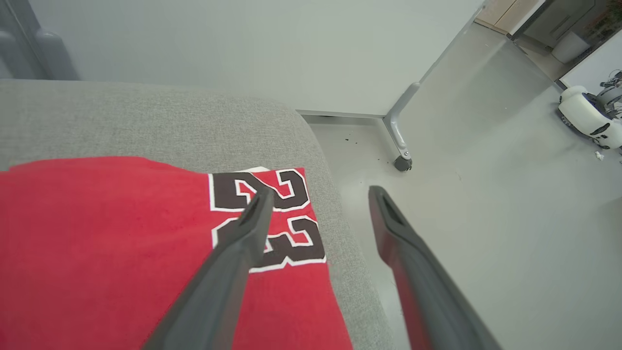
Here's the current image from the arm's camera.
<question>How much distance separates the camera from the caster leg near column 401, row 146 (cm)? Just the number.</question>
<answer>96.1</answer>
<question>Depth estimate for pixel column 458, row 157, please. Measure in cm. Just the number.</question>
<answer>116.6</answer>
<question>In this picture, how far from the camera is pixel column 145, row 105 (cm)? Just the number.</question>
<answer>25.6</answer>
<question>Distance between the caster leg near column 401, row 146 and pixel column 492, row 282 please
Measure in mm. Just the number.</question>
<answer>576</answer>
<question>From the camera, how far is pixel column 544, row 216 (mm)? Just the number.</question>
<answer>1099</answer>
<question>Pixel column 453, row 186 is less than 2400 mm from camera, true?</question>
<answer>yep</answer>
